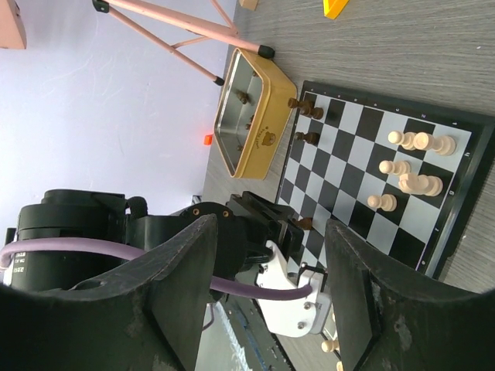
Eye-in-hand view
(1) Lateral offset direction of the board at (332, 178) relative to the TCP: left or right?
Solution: Right
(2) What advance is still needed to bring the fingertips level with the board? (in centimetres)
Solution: 17.9 cm
